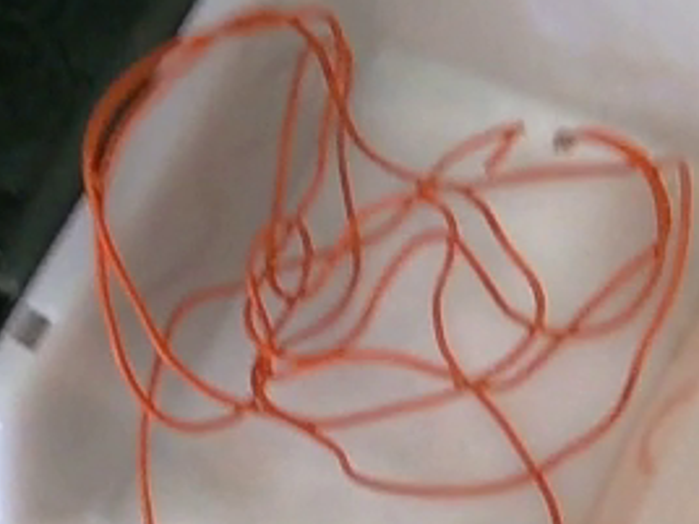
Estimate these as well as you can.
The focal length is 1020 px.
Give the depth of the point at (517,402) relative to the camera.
0.245 m or so.
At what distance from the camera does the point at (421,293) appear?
0.255 m or so.
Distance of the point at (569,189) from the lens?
It's about 0.260 m away.
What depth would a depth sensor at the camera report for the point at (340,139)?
0.264 m.
